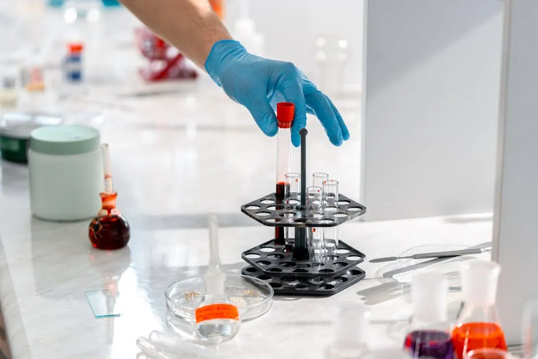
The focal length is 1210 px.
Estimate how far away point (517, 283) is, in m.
1.13
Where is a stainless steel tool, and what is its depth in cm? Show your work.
Location: (435, 255)
Endpoints: (371, 260), (487, 250)
Size in the image = sqrt((487 - 371)**2 + (260 - 250)**2) = 116 px
Physical size ~ 12.6 cm
Distance = focal length * physical size / size in the image = 1210 * 12.6 / 116 = 131.4 cm
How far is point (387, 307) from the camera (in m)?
1.22
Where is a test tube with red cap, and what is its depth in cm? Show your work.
Location: (283, 156)
Endpoints: (278, 243), (286, 102)
Size in the image = sqrt((286 - 278)**2 + (243 - 102)**2) = 141 px
Physical size ~ 15.1 cm
Distance = focal length * physical size / size in the image = 1210 * 15.1 / 141 = 129.6 cm
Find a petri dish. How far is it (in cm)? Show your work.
Location: (236, 292)
Endpoints: (166, 298), (273, 294)
Size in the image = sqrt((273 - 166)**2 + (298 - 294)**2) = 107 px
Physical size ~ 10.9 cm
Distance = focal length * physical size / size in the image = 1210 * 10.9 / 107 = 123.3 cm
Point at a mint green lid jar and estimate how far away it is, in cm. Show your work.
Location: (64, 172)
Endpoints: (64, 125), (66, 220)
Size in the image = sqrt((66 - 64)**2 + (220 - 125)**2) = 95 px
Physical size ~ 11.3 cm
Distance = focal length * physical size / size in the image = 1210 * 11.3 / 95 = 143.9 cm
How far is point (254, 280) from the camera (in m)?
1.24
